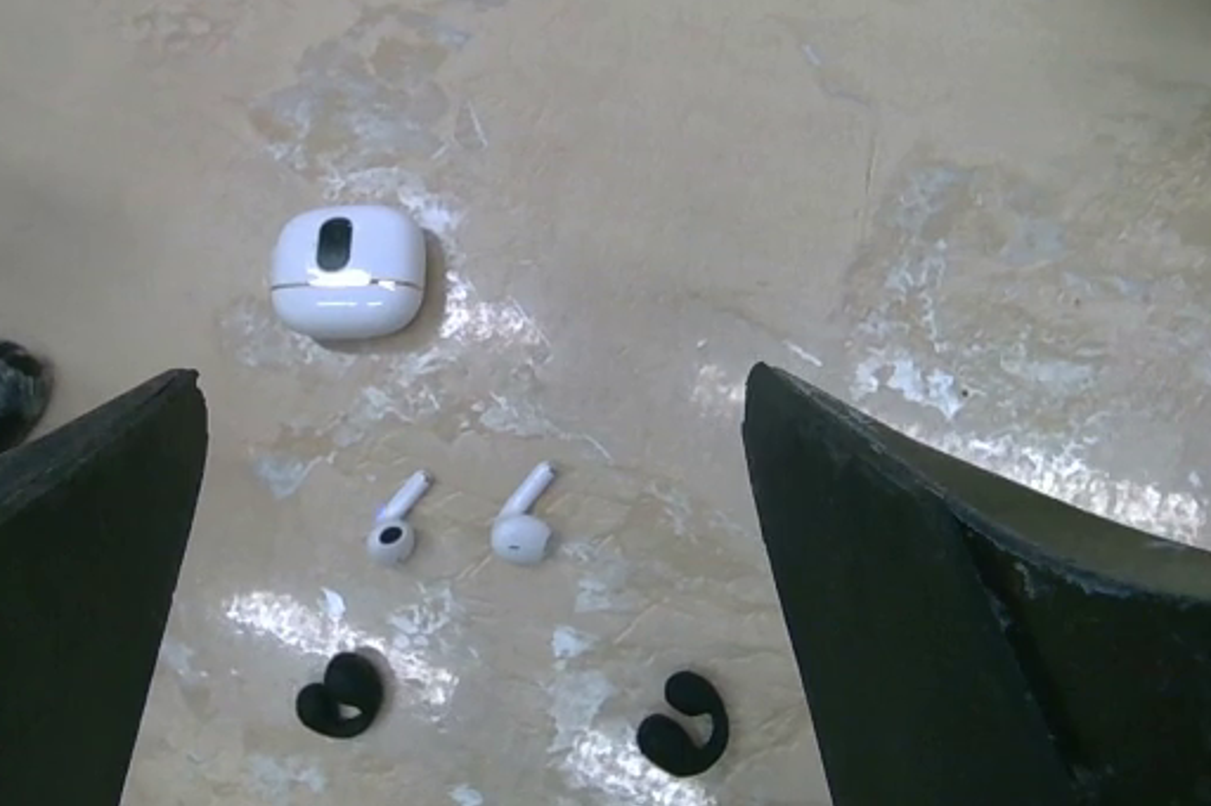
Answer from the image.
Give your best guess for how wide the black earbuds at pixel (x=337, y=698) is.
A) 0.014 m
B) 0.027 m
B
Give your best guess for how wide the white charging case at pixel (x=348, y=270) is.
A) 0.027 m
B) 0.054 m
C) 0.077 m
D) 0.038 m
B
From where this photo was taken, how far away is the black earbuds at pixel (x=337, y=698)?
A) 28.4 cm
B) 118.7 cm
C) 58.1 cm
A
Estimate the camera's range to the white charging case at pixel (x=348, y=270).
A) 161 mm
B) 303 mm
B
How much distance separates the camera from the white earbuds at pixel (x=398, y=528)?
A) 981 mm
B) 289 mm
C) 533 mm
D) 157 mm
B
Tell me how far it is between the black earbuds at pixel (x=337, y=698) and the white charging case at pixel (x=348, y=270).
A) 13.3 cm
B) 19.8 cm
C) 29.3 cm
A
